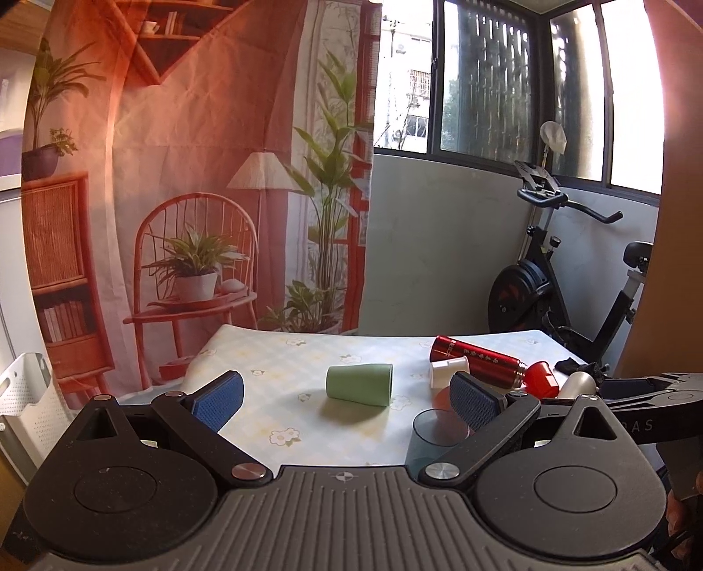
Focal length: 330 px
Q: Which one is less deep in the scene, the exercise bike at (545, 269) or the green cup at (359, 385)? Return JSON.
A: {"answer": "green cup"}
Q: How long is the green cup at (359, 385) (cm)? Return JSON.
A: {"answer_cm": 10.6}
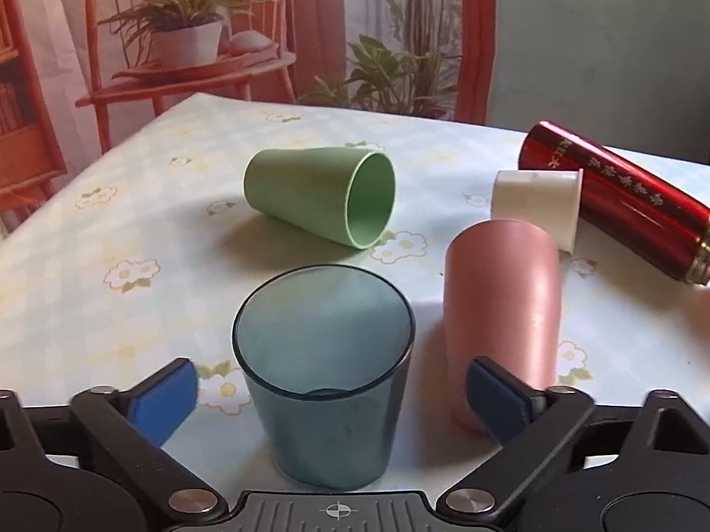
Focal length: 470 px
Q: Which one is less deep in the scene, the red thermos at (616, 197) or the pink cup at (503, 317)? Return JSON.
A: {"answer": "pink cup"}
